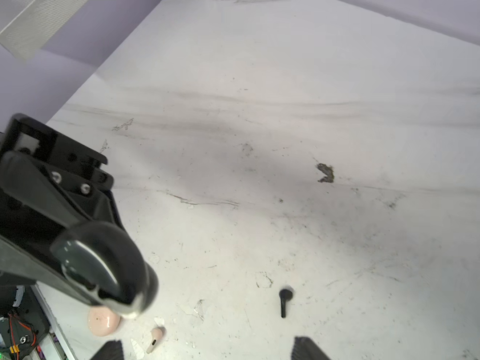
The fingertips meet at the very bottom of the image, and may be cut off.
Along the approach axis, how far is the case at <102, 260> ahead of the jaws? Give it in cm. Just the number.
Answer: 1.6
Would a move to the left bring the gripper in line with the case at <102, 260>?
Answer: yes
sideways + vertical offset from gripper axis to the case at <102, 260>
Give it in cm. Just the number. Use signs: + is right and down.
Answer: -4.1, -2.9
